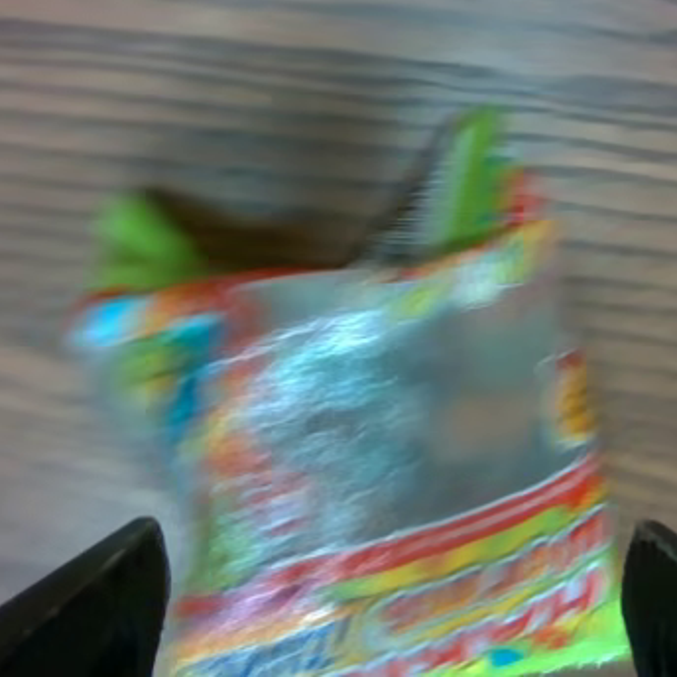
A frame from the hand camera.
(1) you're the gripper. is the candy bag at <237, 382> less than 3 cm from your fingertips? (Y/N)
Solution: N
